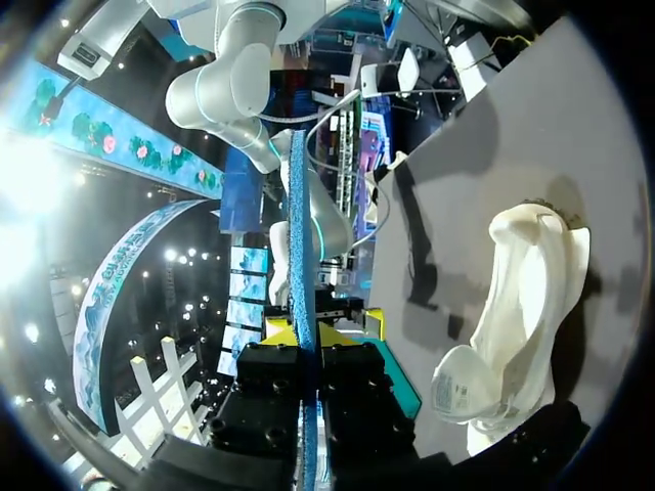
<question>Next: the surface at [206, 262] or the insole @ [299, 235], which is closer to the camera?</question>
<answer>insole @ [299, 235]</answer>
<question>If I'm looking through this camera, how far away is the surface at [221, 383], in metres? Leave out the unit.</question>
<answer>5.627</answer>
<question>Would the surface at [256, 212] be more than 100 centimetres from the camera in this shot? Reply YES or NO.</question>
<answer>YES</answer>
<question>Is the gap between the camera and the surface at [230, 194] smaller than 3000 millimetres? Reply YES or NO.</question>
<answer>YES</answer>
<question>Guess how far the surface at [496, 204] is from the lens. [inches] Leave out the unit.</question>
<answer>9.2</answer>
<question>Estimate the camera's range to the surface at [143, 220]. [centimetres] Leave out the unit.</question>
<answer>364.2</answer>
